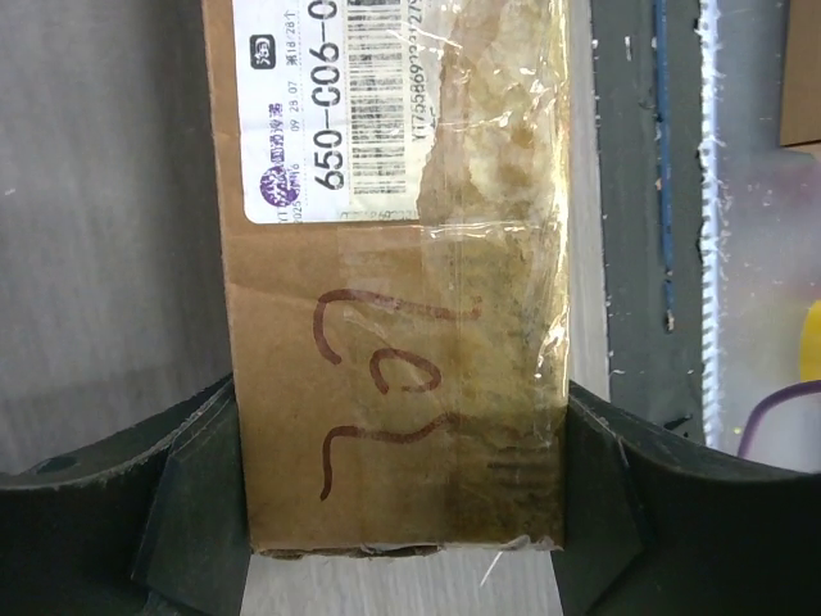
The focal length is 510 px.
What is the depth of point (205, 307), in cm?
15.9
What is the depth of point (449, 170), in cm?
10.0
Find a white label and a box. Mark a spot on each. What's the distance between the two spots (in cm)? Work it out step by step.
White label: pixel (338, 109), depth ≈ 9.9 cm
Box: pixel (391, 134), depth ≈ 10.0 cm
Offset in the image plane ≈ 1.2 cm
Depth offset = 10.0 − 9.9 = 0.1 cm
Total distance = √(offset in the image plane² + depth offset²) = √(1.2² + 0.1²) = 1.2 cm
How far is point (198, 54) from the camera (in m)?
0.151
